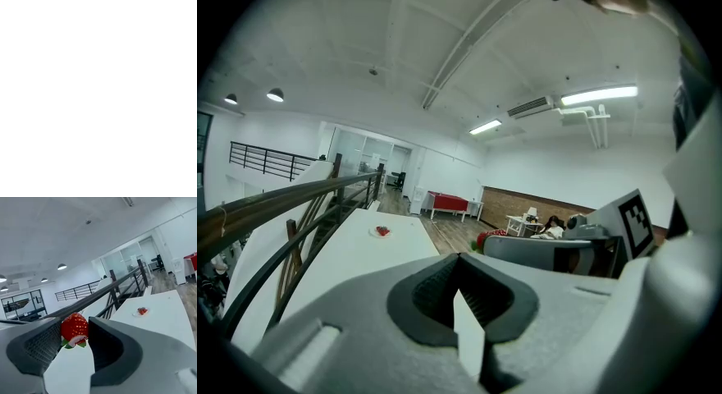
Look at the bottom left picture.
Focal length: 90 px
closer one (point column 22, row 280, the plate seen at column 135, row 314) = The plate seen at column 135, row 314
estimated depth of point column 32, row 216 = 1.5 metres
camera range to point column 107, row 275 = 5.2 metres
point column 65, row 286 distance from lens = 5.6 metres
point column 38, row 295 z-depth = 5.6 metres
depth reading for point column 10, row 256 = 2.6 metres
